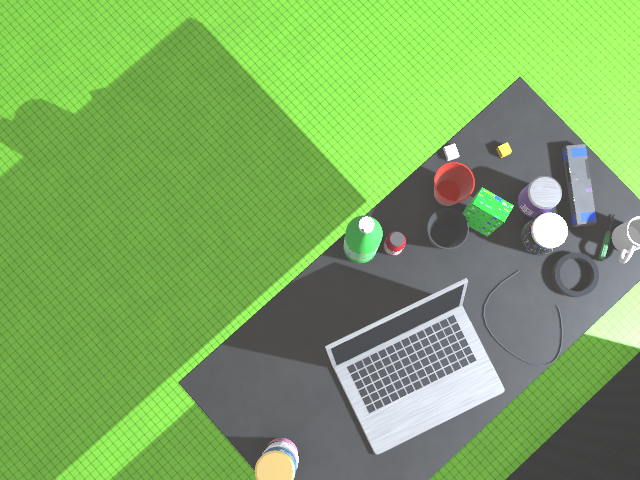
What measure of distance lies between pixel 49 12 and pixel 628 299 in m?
2.121

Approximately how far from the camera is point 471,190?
197.4cm

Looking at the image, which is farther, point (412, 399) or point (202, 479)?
point (202, 479)

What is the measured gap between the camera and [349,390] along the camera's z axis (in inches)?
78.99

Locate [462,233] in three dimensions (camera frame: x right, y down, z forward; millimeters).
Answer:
(313, -14, 2013)

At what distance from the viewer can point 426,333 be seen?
6.639ft

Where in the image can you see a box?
(579, 185)

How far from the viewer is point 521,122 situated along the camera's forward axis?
2108 millimetres

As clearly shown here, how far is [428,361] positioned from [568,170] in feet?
1.750

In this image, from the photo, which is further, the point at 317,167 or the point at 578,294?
the point at 317,167

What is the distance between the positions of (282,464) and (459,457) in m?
1.308

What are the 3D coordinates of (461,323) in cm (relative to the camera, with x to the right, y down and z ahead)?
(31.3, 18.5, 202.8)

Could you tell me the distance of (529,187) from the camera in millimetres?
1975

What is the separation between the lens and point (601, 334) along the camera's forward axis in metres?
2.907

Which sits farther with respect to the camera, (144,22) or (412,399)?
(144,22)

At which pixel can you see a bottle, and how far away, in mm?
(394, 243), 1952 mm

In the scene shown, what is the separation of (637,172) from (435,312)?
1.334 metres

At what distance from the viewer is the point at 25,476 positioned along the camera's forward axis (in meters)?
2.845

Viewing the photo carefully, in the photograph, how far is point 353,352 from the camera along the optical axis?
6.441 feet
